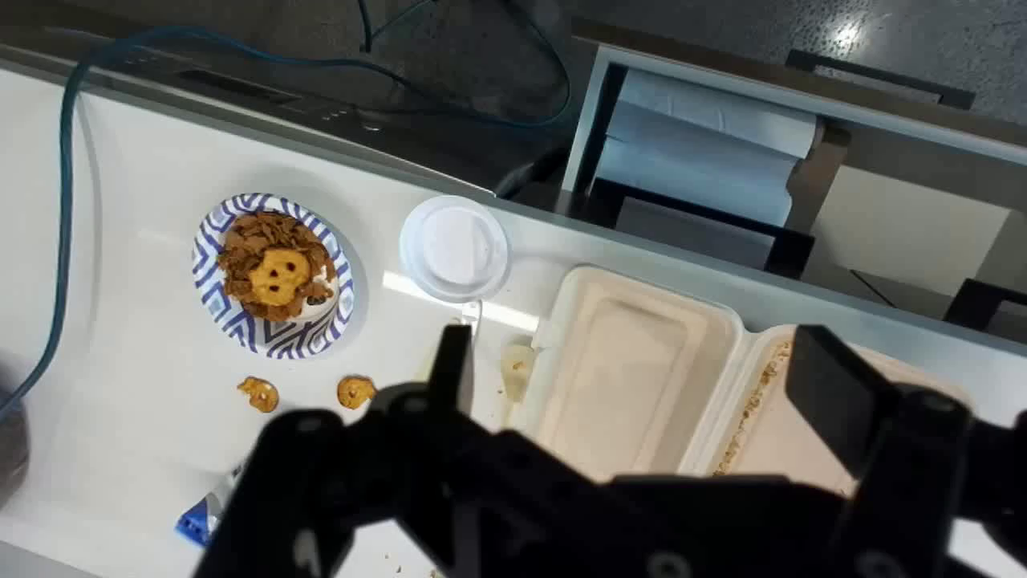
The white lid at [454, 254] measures 0.092 m across.
